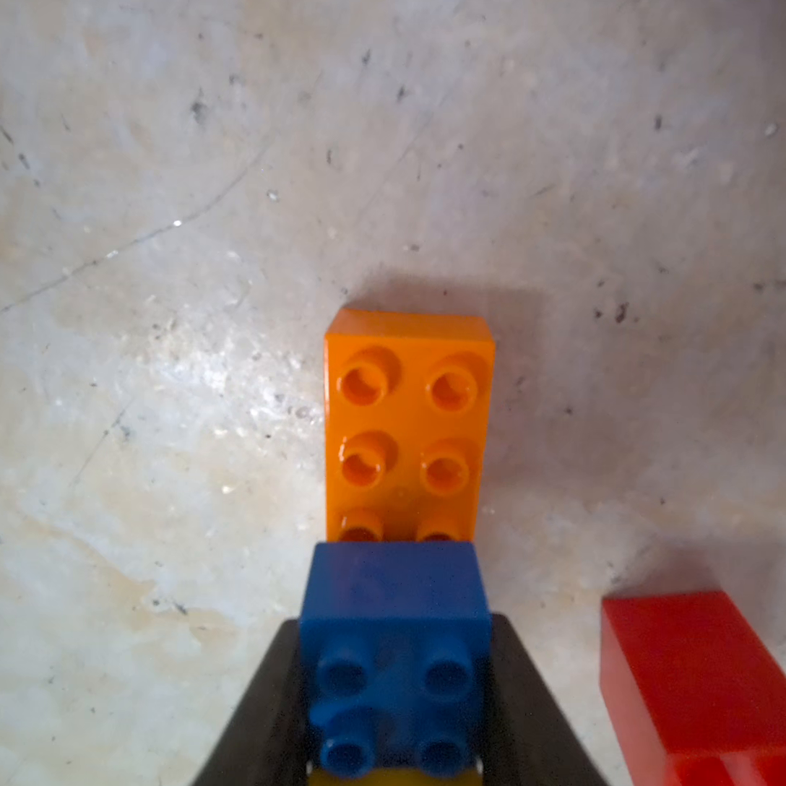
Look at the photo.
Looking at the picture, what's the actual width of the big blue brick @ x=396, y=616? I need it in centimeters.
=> 3.0
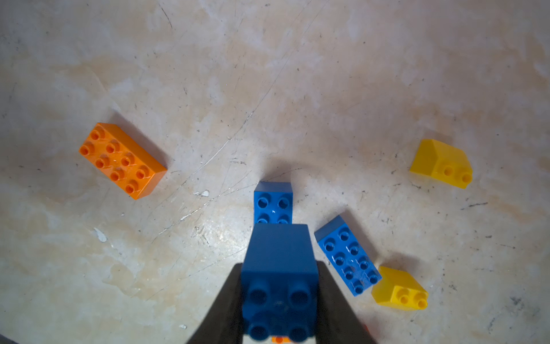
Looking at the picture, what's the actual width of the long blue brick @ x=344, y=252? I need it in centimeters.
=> 3.0
